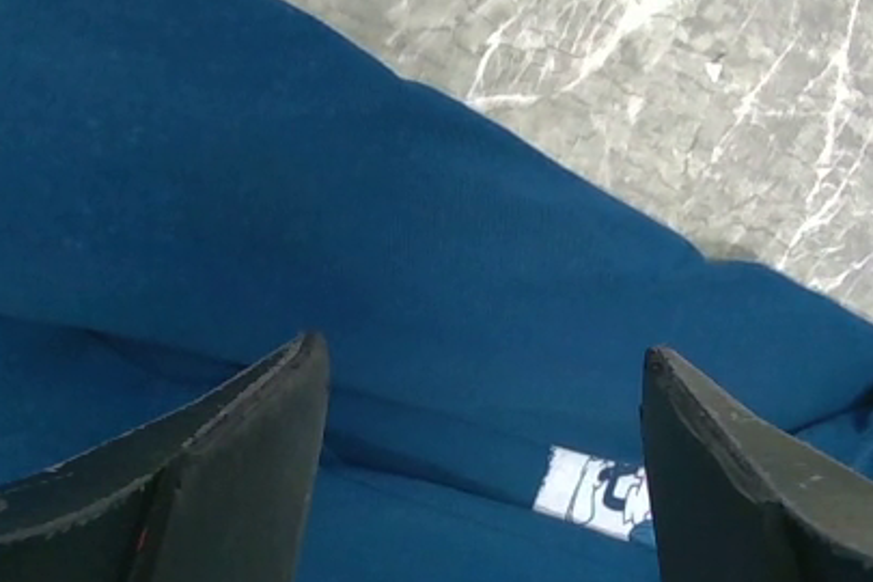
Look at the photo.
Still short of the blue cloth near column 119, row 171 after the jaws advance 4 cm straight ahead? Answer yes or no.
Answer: yes
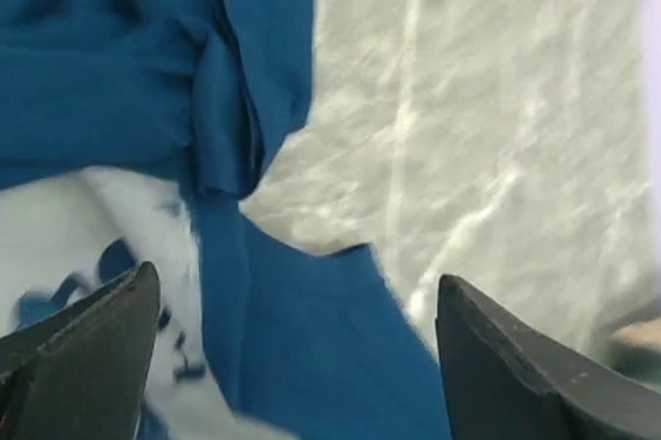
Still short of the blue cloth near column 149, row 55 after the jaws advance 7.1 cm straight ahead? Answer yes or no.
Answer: yes
